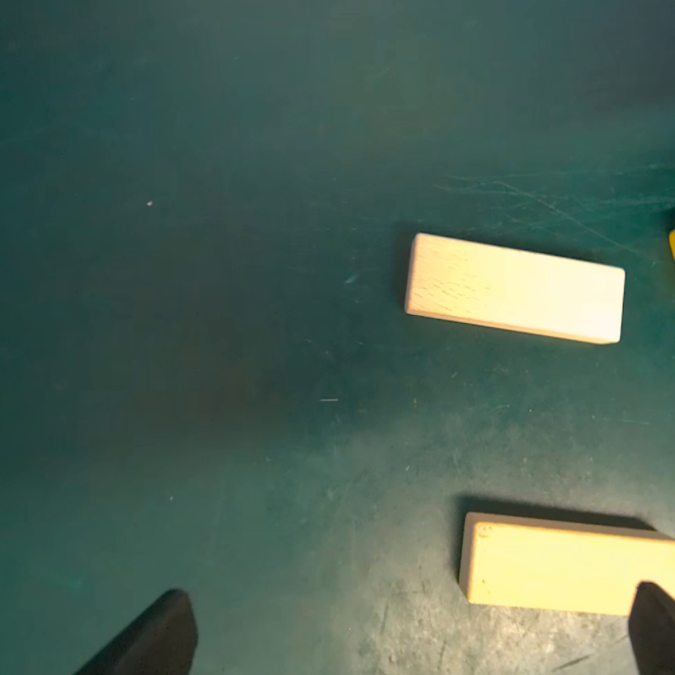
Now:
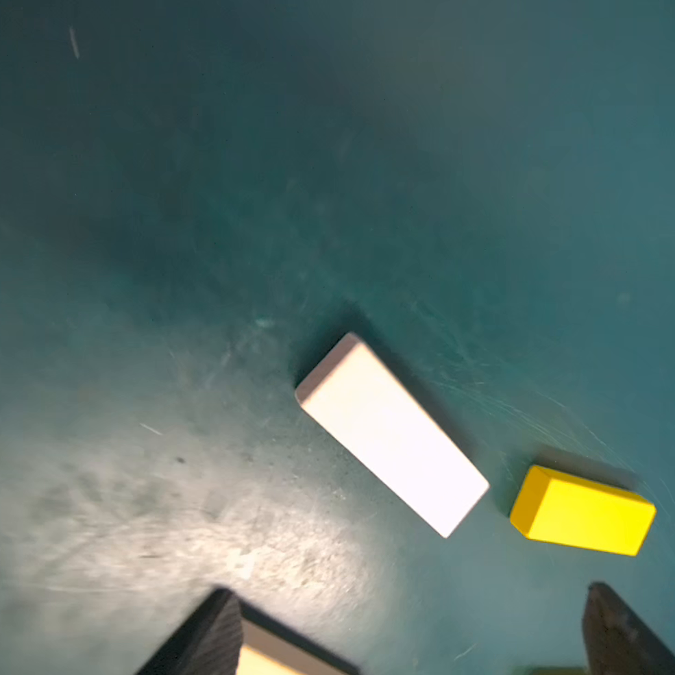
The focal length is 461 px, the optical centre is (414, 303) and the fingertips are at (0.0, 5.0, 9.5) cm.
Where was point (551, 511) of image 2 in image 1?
out of view
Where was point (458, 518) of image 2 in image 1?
[618, 319]
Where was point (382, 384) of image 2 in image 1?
[468, 252]
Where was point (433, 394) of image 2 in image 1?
[519, 239]
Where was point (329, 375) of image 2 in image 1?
[412, 275]
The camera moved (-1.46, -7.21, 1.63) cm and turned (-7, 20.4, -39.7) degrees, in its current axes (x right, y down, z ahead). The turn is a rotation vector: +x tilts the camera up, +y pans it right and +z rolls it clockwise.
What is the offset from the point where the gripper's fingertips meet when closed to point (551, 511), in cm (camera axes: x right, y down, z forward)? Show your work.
Same point in image 1: out of view, so can't triangulate
Estimated depth ~ 21.7 cm
Right of the camera ~ 6.5 cm
Down from the camera ~ 9.2 cm
From the fingertips = (right, down, depth) - fingertips = (6.5, 9.2, 21.7) - (0.0, 5.0, 9.5) = (6.5, 4.2, 12.2) cm
Would closing now pinch that exact spot? no
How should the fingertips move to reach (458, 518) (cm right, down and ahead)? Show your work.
Same point in image 1: (618, 319)
Lens distortion: small
With the camera's turn undone = (618, 319) rotated by (7, -20.4, 39.7) degrees = (419, 331)
Shift in y = 331 - 518 = -187 px
Pixels from centre = 331 - 303 = 28 px
Depth = (focal length * move down - pixels from centre * move ahead) / shift = (461 * (-7.21) - 28 * 1.63) / (-187) = (-3323.81 - 45.64) / (-187) = -3369.45 / (-187) = 18.0 cm
Right of the camera ~ 1.8 cm
Down from the camera ~ 7.9 cm
From the fingertips = (right, down, depth) - fingertips = (1.8, 7.9, 18.0) - (0.0, 5.0, 9.5) = (1.8, 2.9, 8.5) cm
Would closing now pinch that exact spot? no
